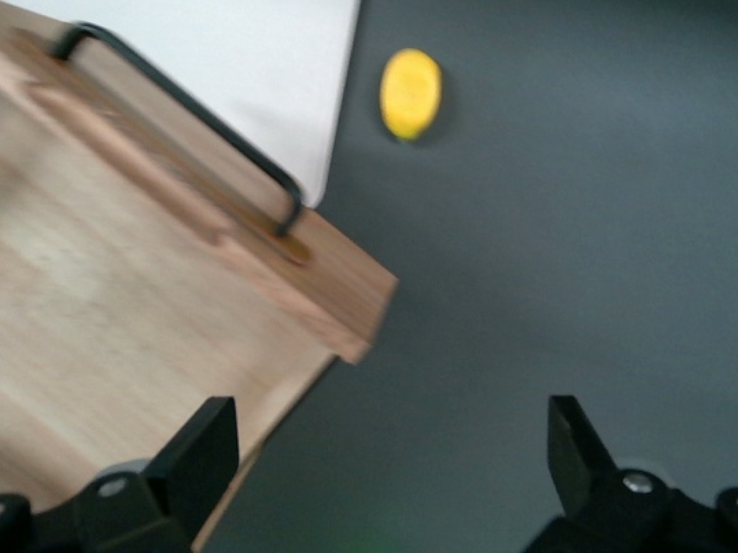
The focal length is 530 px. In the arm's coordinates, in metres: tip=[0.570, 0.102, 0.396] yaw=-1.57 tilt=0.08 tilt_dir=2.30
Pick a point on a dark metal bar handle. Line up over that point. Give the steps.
Dark metal bar handle: pixel (80, 30)
Going straight down, the gripper lands at: (437, 202)
Error right in the image ≈ -0.182 m
Error up in the image ≈ 0.135 m
Image right, in the arm's axes = (cos(yaw), sin(yaw)) = (cos(-1.57), sin(-1.57)) = (0.001, -1.000)
Image up, in the arm's axes = (-sin(yaw), cos(yaw)) = (1.000, 0.001)
Move = error right * image right + error up * image up = -0.182 * (0.001, -1.000) + 0.135 * (1.000, 0.001) = (0.135, 0.182) m
Target = tip + move = (0.570, 0.102) + (0.135, 0.182) = (0.705, 0.284) m
Distance to move = sqrt(0.135^2 + 0.182^2) = 0.227 m
Lined up before the move (within 0.02 m)? 0.227 >= 0.02, so no
